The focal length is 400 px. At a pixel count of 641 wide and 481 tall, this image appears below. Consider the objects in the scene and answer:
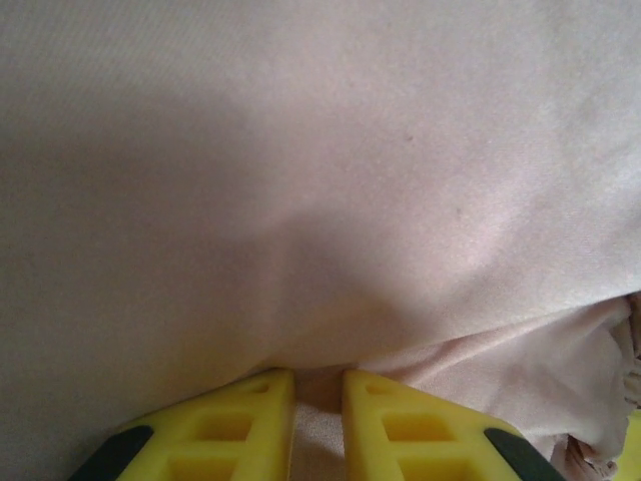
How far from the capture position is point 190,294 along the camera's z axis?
0.07 meters

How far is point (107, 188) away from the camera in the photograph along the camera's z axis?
0.06m

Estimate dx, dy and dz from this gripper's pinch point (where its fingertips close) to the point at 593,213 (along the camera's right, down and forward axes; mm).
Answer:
(76, -42, 13)

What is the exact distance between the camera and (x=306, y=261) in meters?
0.08

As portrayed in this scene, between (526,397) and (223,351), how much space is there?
0.324ft

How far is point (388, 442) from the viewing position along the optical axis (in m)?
0.06

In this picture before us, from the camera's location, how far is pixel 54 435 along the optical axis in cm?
6.1

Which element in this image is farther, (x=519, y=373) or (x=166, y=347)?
(x=519, y=373)

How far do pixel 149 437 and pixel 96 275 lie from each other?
0.088 feet

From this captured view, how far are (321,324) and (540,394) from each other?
8.5 centimetres

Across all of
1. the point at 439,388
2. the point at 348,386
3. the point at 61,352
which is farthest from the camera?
the point at 439,388

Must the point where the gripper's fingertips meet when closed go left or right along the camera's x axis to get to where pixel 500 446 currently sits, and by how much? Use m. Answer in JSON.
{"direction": "right", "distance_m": 0.028}

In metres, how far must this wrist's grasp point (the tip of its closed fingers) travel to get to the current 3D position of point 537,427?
0.08

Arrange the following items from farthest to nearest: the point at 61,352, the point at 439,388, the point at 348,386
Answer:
the point at 439,388 → the point at 348,386 → the point at 61,352

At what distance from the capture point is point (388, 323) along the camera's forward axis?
0.09 metres

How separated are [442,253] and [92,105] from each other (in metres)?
0.07

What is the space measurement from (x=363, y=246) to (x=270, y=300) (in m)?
0.02

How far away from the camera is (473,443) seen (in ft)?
0.20

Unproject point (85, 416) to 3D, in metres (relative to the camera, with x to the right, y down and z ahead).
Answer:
(-0.036, 0.027, 0.062)

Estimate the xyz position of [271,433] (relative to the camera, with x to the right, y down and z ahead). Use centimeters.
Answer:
(-0.7, 3.1, 6.3)

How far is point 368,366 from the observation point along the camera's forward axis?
0.09m

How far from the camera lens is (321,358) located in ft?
0.27

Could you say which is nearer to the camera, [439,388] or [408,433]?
[408,433]

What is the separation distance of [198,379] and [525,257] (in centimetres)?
8.4

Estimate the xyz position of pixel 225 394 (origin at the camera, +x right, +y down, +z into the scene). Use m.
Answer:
(-0.017, 0.029, 0.076)

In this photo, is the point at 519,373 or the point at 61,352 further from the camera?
the point at 519,373

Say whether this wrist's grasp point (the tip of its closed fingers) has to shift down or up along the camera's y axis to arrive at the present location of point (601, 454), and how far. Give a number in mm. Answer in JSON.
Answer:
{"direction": "down", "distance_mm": 39}
